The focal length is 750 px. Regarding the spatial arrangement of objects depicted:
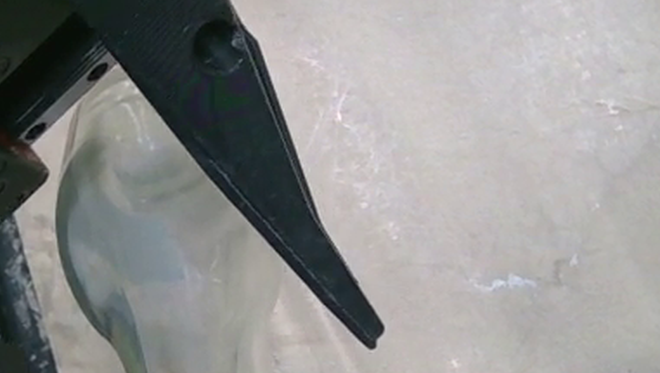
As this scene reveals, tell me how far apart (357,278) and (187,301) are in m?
0.212

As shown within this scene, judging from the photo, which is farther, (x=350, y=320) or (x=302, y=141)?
(x=302, y=141)

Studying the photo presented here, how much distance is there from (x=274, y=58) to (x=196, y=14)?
0.311 metres

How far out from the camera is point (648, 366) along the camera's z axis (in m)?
0.340

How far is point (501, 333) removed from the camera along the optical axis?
0.355m

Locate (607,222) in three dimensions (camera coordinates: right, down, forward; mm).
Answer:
(127, 18, 363)

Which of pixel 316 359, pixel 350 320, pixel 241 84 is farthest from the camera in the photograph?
pixel 316 359

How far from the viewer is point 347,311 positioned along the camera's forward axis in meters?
0.155

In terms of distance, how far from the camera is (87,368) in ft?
1.260

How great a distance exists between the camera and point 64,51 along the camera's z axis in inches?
6.29

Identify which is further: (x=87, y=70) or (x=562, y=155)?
(x=562, y=155)

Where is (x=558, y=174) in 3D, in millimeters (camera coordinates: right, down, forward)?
(107, -4, 374)

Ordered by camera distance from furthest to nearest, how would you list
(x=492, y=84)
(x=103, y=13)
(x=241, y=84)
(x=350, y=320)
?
1. (x=492, y=84)
2. (x=350, y=320)
3. (x=241, y=84)
4. (x=103, y=13)

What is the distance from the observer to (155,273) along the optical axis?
0.172 meters

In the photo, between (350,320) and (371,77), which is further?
(371,77)

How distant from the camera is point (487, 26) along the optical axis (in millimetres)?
404

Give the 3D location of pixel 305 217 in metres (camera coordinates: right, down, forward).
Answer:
(-0.005, 0.006, 0.141)

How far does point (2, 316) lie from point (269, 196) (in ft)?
1.069

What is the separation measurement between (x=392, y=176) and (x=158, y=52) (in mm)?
281

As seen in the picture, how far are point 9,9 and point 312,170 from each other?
0.925ft

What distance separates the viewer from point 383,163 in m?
0.391

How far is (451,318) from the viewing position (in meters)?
0.361

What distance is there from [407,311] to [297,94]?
131 millimetres
